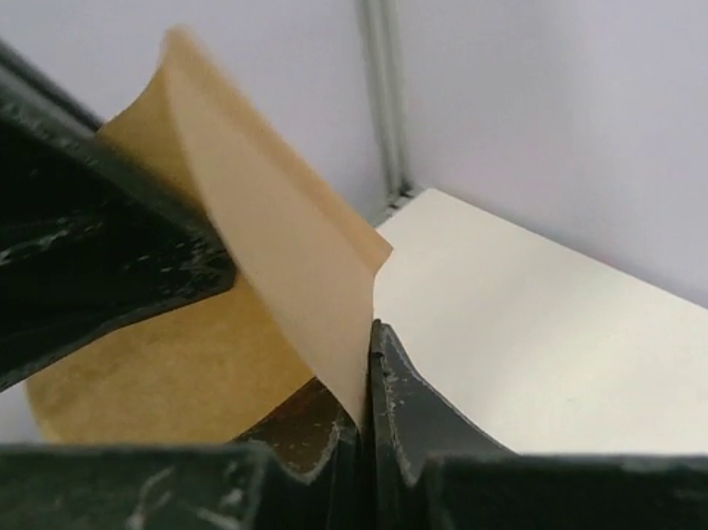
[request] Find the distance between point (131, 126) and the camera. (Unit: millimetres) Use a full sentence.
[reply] The distance between the lens and point (131, 126) is 99 mm.
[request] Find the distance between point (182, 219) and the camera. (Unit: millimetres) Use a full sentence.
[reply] The distance between the lens and point (182, 219) is 108 mm.
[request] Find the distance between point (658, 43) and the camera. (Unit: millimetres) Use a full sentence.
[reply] The distance between the lens and point (658, 43) is 487 mm.
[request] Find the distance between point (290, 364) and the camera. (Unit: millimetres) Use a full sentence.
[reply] The distance between the lens and point (290, 364) is 135 mm.
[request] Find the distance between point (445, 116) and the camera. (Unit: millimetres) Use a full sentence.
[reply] The distance between the lens and point (445, 116) is 731 mm.
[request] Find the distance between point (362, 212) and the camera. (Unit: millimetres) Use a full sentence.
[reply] The distance between the lens and point (362, 212) is 851 mm.
